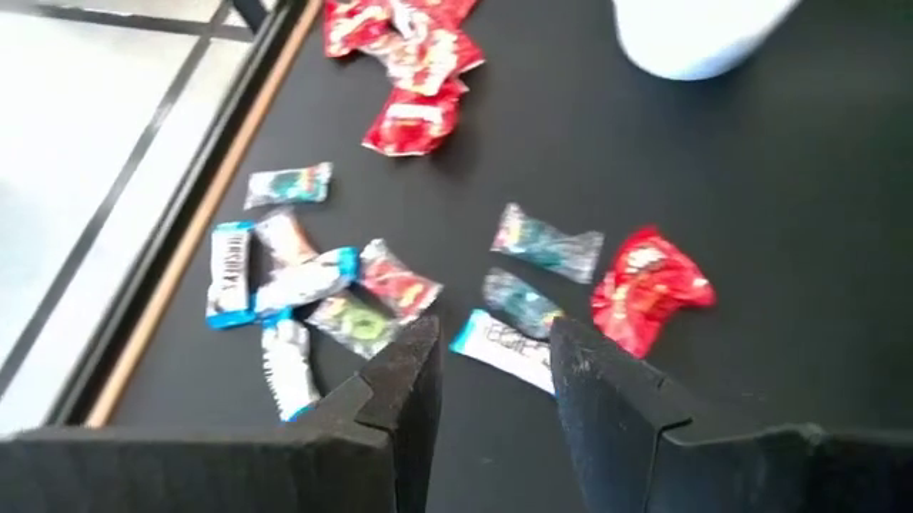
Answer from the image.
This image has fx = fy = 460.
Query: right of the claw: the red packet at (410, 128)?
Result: no
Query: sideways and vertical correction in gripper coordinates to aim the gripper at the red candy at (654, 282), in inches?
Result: In the gripper's frame, pointing the fingers straight at the red candy at (654, 282) calls for a shift of 4.6in right and 2.4in down.
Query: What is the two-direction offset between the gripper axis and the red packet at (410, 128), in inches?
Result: In the gripper's own frame, pointing the fingers straight at the red packet at (410, 128) calls for a shift of 2.1in left and 1.1in up.
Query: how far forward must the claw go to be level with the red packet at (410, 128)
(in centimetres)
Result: The approach depth from the fingertips to the red packet at (410, 128) is about 30.3cm.
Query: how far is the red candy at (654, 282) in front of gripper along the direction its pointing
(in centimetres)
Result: Moving straight along its axis, the tool tip reaches the level of the red candy at (654, 282) after 18.1cm.
